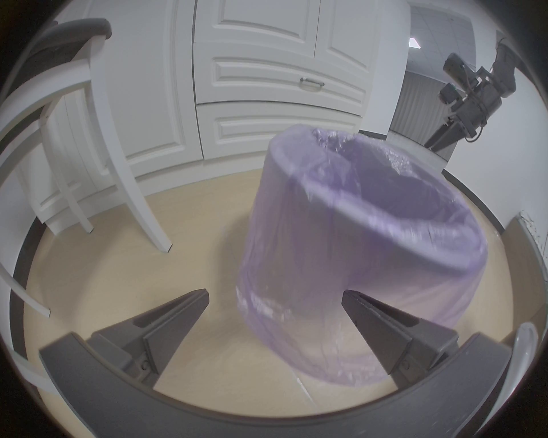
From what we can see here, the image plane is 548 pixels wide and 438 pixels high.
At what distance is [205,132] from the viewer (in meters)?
0.40

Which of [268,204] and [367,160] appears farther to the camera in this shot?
[367,160]

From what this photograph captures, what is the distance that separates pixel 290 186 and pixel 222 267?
264 mm

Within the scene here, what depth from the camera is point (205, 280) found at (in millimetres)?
262

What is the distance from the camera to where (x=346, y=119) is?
1.946 feet

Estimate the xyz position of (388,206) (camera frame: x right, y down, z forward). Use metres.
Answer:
(0.174, -0.021, 0.188)

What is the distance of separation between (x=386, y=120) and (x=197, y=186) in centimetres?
243.7

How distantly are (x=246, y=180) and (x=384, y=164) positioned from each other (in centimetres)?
45.0

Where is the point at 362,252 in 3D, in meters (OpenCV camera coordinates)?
(0.042, 0.015, 0.062)

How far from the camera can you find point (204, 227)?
0.36 meters

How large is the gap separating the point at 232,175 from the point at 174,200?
23.5 centimetres

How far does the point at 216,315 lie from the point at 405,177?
0.36 meters

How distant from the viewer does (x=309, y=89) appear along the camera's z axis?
1.402 ft

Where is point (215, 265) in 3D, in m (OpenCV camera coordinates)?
(-0.119, 0.095, 0.288)

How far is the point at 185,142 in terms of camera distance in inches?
15.43

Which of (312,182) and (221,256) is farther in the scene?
(221,256)

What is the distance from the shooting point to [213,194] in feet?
1.52

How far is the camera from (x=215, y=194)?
46.0cm

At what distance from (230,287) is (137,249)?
26.6cm

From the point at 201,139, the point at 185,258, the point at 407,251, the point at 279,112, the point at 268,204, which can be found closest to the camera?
the point at 407,251

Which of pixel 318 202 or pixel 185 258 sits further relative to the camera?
pixel 185 258

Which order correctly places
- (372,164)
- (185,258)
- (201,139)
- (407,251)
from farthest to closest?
1. (201,139)
2. (185,258)
3. (372,164)
4. (407,251)

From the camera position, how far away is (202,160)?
1.527 ft
